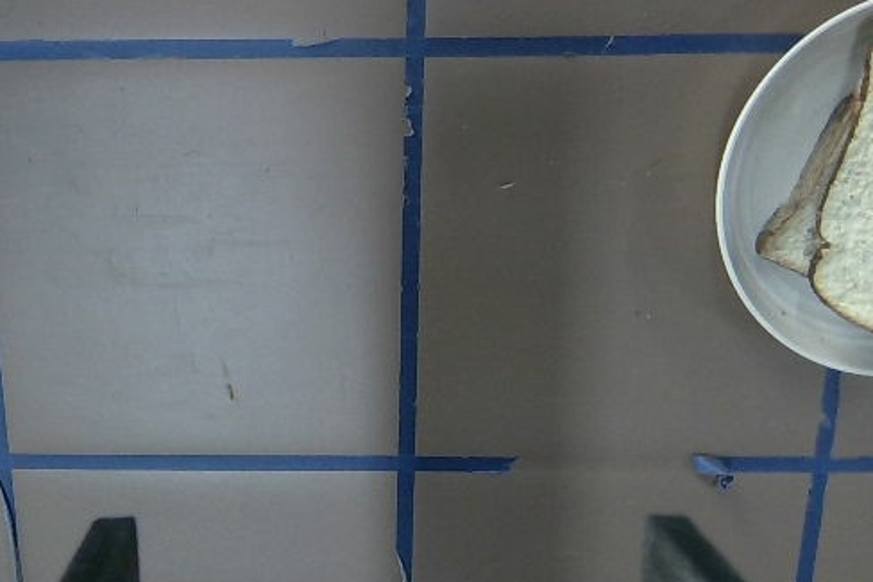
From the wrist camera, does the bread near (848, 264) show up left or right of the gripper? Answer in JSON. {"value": "right"}
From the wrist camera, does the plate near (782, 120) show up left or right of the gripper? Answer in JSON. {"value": "right"}
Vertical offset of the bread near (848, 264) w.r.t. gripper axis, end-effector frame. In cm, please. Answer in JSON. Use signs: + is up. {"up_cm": 1.4}
